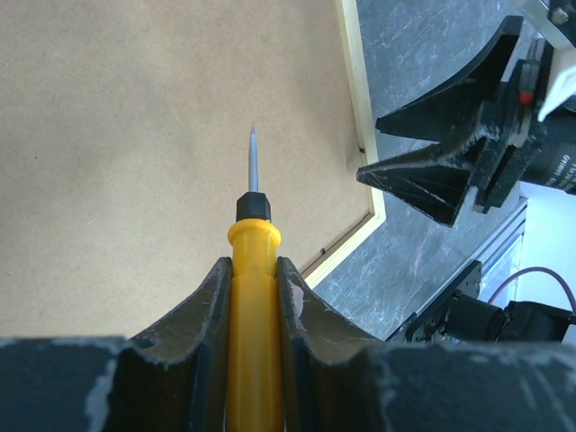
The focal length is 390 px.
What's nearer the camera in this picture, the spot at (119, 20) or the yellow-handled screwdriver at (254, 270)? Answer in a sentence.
Of the spot at (119, 20) and the yellow-handled screwdriver at (254, 270), the one in front from the camera's view is the yellow-handled screwdriver at (254, 270).
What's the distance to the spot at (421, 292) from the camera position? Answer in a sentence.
Along the camera's viewing axis, the spot at (421, 292) is 51.1 cm out.
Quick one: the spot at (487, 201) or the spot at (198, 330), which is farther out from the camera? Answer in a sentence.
Of the spot at (198, 330) and the spot at (487, 201), the more remote from the camera is the spot at (487, 201).
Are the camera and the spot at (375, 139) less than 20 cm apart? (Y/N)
N
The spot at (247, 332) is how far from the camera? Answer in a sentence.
In camera coordinates, the spot at (247, 332) has a depth of 8.0 cm.
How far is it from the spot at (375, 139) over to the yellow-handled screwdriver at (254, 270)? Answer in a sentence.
The estimated distance from the yellow-handled screwdriver at (254, 270) to the spot at (375, 139) is 27.0 cm.
